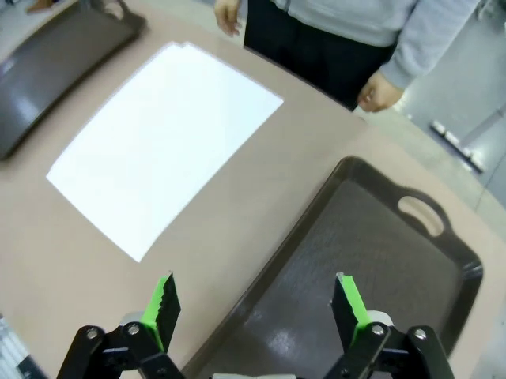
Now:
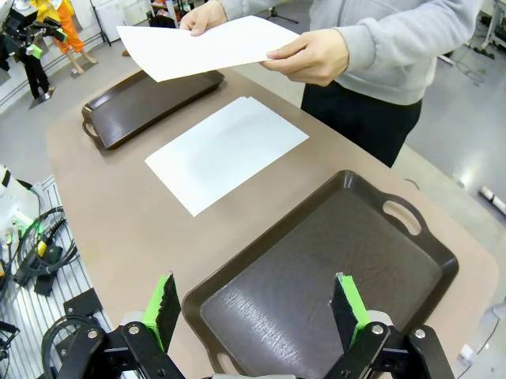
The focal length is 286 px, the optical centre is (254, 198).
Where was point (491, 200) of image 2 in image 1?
[443, 134]
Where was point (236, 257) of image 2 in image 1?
[223, 320]
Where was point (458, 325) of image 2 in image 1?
[476, 329]
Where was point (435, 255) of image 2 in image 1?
[456, 257]
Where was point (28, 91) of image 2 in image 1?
out of view
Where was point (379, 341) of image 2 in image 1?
on the gripper
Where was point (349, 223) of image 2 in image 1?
[361, 233]
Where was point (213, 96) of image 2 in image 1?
[135, 48]
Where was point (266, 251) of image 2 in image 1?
[259, 296]
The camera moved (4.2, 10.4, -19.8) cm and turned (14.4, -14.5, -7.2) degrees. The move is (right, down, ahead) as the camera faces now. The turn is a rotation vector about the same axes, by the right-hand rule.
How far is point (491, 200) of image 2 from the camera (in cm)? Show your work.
Match in image 1: (443, 134)
Lens distortion: too large to triangulate
Estimated depth ≈ 140.8 cm
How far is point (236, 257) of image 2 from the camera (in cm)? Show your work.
Match in image 1: (223, 320)
Lens distortion: too large to triangulate
Estimated depth ≈ 44.3 cm
